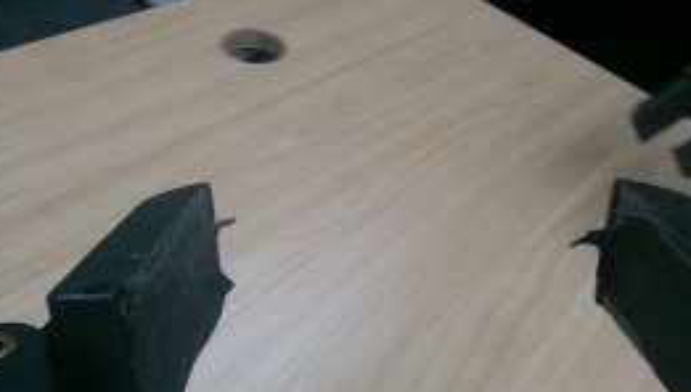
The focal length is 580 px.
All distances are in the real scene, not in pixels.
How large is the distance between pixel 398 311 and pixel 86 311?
0.821 ft

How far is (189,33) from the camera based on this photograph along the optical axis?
0.461m

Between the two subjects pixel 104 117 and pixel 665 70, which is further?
pixel 665 70

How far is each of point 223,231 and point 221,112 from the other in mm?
106

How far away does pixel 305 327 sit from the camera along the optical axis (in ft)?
0.957

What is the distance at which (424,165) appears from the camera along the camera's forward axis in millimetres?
397

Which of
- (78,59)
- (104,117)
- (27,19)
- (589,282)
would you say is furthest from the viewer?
(27,19)

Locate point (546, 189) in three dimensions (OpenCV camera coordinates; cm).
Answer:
(14.2, -0.5, 39.9)

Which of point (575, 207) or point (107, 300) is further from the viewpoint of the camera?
point (575, 207)

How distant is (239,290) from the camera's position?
30.1 cm

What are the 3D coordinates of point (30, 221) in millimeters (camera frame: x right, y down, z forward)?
(-167, 14, 312)

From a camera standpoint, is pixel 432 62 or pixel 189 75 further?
pixel 432 62

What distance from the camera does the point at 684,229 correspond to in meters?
0.082

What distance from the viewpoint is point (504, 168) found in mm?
409

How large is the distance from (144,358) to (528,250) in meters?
0.314

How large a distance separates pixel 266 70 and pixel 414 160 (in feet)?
0.445

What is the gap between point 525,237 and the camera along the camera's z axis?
36.1cm

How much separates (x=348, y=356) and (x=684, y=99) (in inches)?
10.01

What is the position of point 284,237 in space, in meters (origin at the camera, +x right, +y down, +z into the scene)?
(-0.034, 0.024, 0.331)

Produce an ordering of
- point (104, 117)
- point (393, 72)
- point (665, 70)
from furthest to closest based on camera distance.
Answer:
point (665, 70)
point (393, 72)
point (104, 117)

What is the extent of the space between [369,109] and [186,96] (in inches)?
5.08

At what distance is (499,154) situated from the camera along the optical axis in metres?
0.419

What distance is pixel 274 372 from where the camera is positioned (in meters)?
0.271
